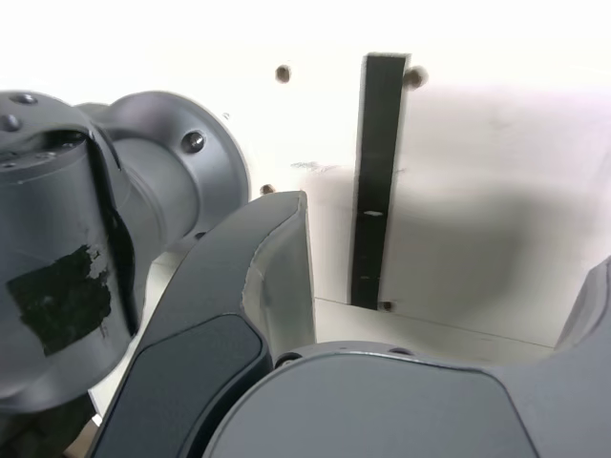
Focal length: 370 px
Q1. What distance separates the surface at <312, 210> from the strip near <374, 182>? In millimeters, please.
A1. Looks like 41 mm.

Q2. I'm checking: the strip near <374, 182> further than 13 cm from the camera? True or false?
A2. True.

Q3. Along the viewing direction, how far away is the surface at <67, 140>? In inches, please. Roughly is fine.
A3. 5 in or so.

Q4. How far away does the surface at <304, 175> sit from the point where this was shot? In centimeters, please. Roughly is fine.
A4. Roughly 21 cm.

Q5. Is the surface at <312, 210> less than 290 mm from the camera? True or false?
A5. True.

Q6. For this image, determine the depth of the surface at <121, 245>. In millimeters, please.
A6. The depth is 165 mm.

